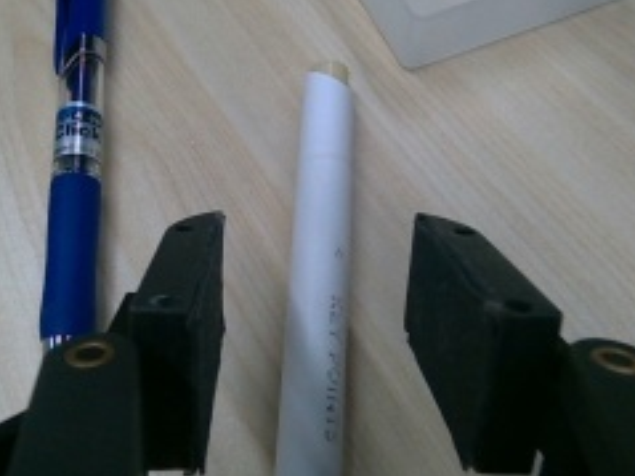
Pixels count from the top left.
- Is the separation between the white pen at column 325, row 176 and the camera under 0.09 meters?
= Nope
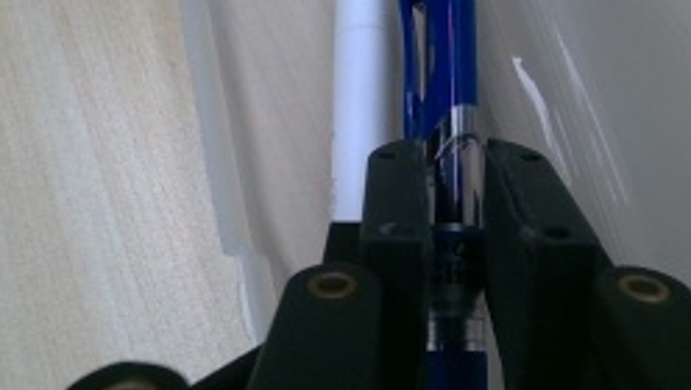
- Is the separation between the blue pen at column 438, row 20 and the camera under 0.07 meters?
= Nope
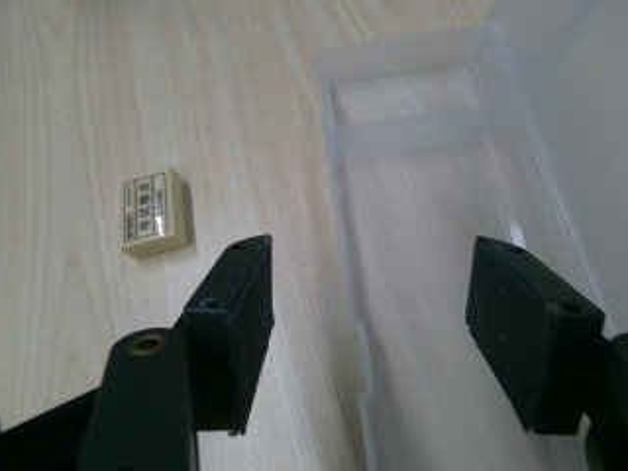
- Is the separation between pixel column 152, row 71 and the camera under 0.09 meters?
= Nope
